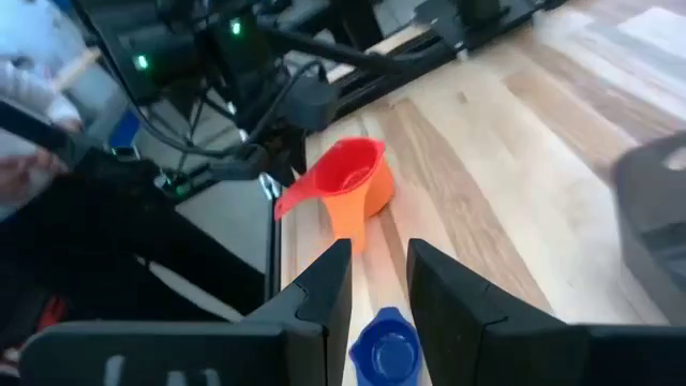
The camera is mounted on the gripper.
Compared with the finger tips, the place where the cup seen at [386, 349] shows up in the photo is lower.
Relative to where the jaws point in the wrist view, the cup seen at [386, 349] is 15.2 cm down.
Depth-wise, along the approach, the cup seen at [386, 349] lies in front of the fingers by 11.7 cm.
